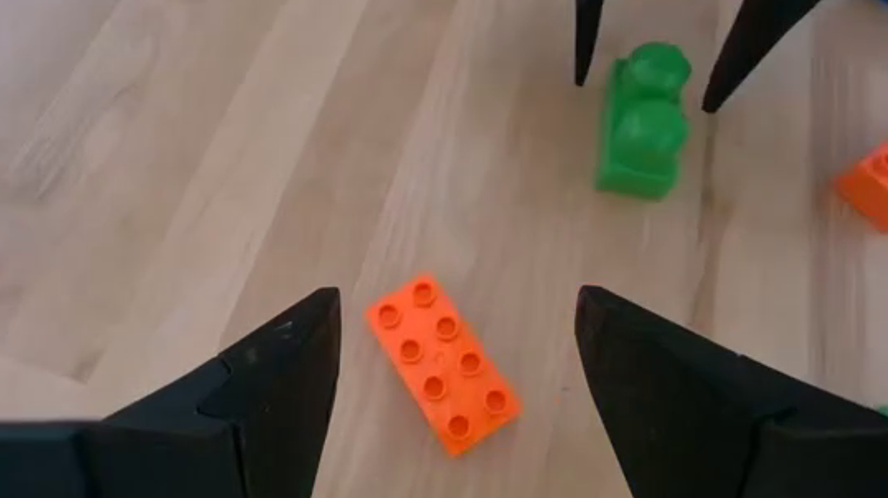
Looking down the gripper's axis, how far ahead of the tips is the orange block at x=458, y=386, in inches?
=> roughly 2.5in
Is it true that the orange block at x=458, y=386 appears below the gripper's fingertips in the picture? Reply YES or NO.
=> YES
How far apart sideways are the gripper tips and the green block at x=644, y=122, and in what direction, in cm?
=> right 8.5cm
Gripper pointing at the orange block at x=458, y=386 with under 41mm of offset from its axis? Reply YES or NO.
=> NO
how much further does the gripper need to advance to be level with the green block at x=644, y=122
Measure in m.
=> roughly 0.122m
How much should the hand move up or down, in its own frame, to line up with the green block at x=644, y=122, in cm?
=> up 2.2cm
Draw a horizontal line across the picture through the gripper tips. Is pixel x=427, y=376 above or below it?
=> below
